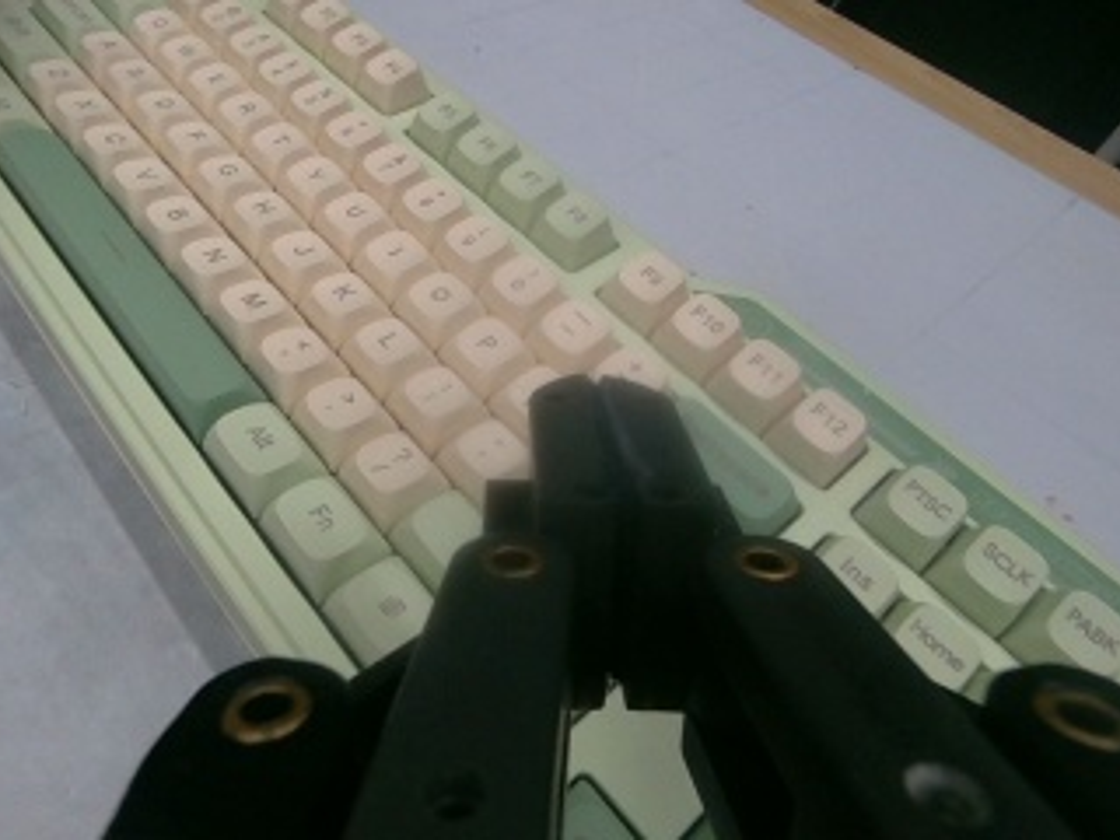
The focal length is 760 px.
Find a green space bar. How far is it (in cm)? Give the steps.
Pixel: (201, 376)
Edge pixels: (91, 298), (152, 252)
Size in pixels = sqrt((152 - 91)^2 + (298 - 252)^2) = 76 px
Physical size: about 1.8 cm
Depth = focal length * physical size / size in pixels = 760 * 1.8 / 76 = 18.0 cm
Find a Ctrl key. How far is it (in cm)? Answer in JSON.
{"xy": [1069, 631], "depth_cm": 14.9}
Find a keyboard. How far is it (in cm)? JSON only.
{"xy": [313, 271], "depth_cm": 19.0}
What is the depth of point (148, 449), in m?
0.16
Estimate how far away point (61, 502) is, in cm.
17.3
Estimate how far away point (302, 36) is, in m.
0.25
